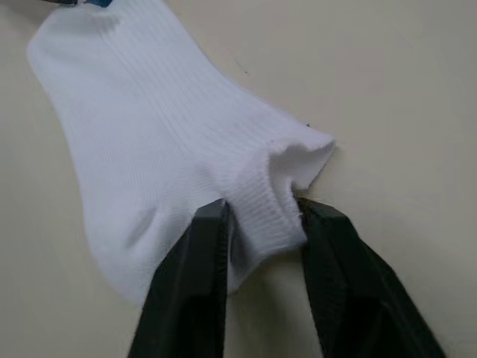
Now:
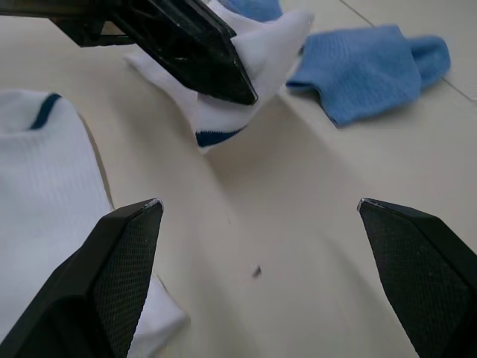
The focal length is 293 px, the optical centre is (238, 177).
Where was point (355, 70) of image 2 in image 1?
out of view
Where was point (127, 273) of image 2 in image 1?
on the gripper
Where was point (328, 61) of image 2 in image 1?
out of view
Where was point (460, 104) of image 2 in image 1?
out of view
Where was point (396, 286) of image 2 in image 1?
on the gripper
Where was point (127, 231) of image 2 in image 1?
on the gripper
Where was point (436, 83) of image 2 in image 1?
out of view
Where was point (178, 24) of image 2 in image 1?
out of view
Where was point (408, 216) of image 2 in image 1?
on the gripper
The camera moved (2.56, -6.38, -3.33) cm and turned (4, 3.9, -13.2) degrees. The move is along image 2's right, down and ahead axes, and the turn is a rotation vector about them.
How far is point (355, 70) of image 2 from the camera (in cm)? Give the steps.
In image 1: out of view, so can't triangulate
Estimated depth ≈ 22.0 cm
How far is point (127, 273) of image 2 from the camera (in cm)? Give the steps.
In image 1: it moves with the camera, so can't triangulate
Estimated depth ≈ 7.2 cm
